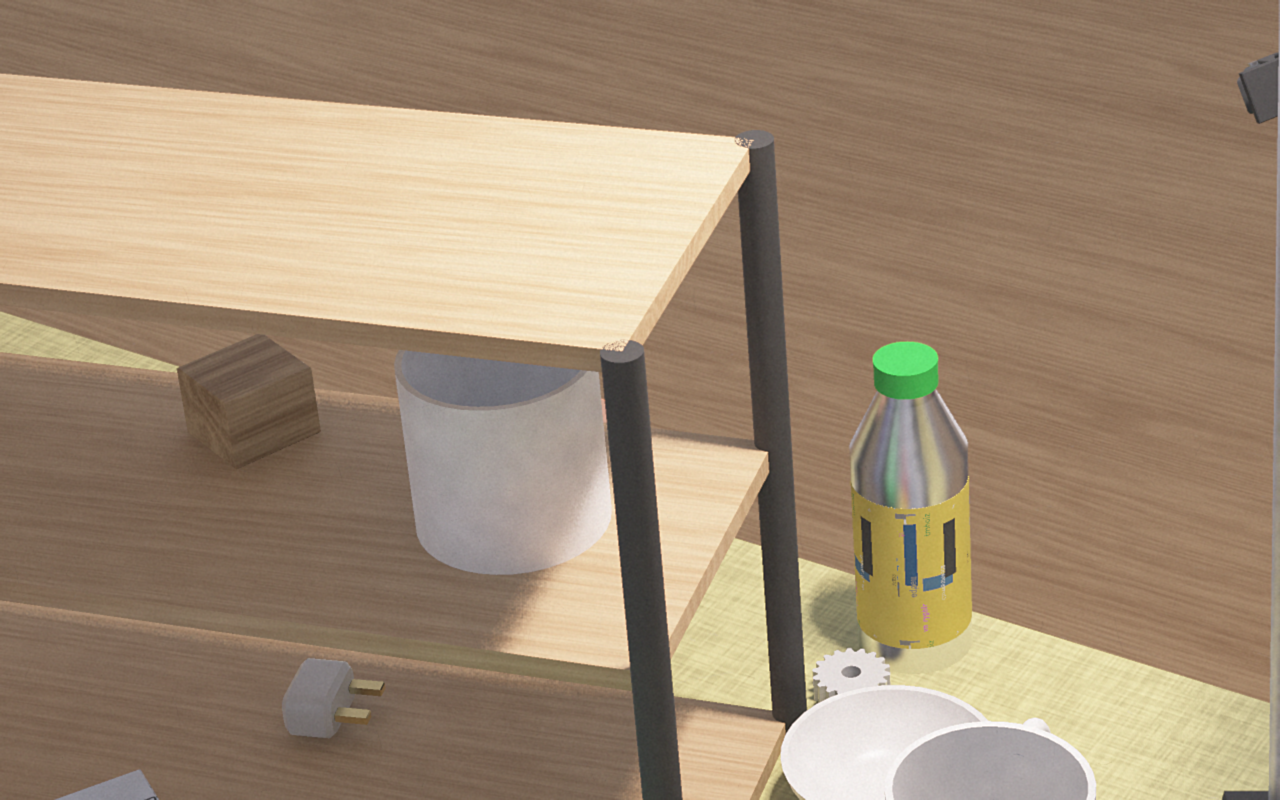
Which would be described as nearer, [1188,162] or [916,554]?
[916,554]

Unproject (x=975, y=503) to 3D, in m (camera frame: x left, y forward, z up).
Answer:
(-0.290, 2.756, -0.089)

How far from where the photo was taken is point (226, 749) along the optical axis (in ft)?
4.96

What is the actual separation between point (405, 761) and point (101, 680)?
0.568 feet

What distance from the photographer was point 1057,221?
3163mm

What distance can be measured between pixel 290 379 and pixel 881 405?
273mm

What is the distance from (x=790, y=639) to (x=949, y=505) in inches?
3.93

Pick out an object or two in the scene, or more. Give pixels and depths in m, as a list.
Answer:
- block (249, 400): 1.424 m
- charger (325, 698): 1.500 m

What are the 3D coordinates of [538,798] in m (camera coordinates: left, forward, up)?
(0.047, 1.463, -0.183)

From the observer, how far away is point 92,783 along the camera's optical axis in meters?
1.50

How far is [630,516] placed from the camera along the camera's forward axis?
1234 mm

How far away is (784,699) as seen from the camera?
4.883ft

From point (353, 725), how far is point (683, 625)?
0.851 ft

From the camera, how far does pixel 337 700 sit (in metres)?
1.51

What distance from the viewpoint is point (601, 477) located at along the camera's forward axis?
1.36 metres

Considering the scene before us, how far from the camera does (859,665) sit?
1525 millimetres

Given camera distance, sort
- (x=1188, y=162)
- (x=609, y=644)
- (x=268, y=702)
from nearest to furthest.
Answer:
(x=609, y=644) → (x=268, y=702) → (x=1188, y=162)

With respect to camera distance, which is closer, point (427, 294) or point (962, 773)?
point (427, 294)
